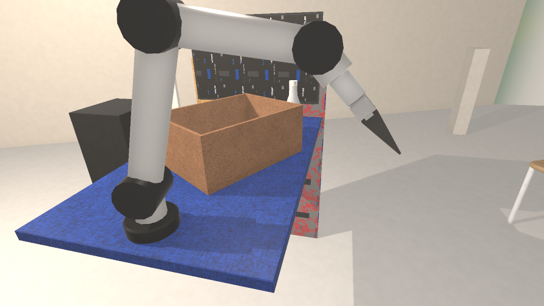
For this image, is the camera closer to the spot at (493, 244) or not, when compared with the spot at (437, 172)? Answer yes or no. yes
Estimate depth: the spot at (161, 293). ~1.42 m
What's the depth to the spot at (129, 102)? ~2.14 m
